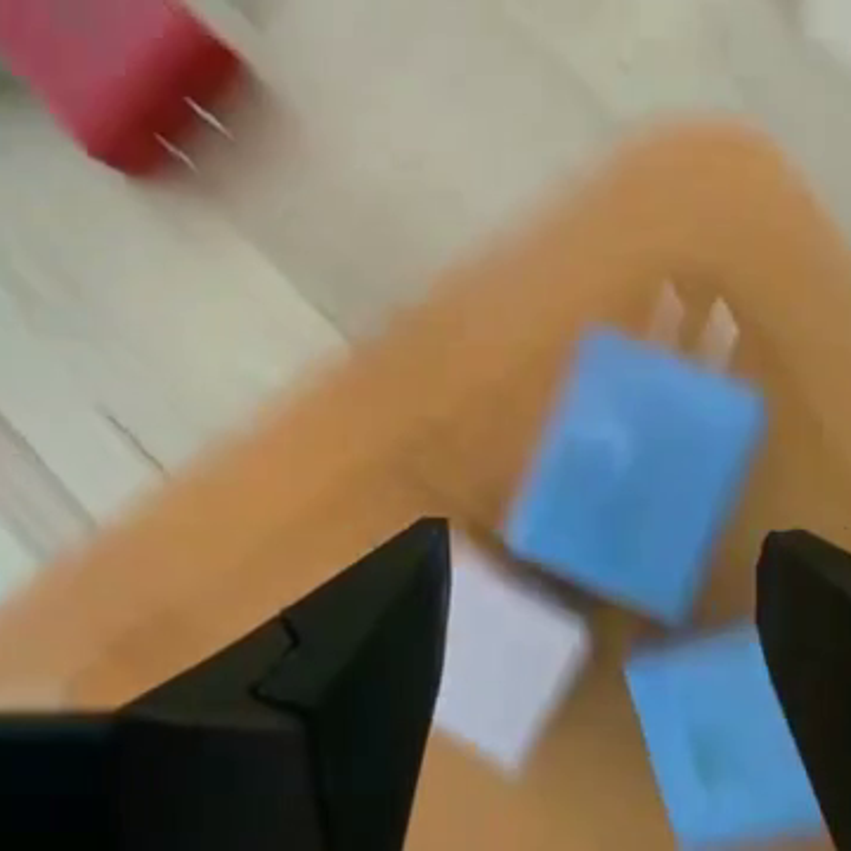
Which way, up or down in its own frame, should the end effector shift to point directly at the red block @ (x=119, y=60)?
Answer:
Move the gripper up.
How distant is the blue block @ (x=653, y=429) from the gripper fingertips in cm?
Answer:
Something like 6.5 cm.
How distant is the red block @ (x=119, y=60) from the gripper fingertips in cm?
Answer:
Something like 18.3 cm.
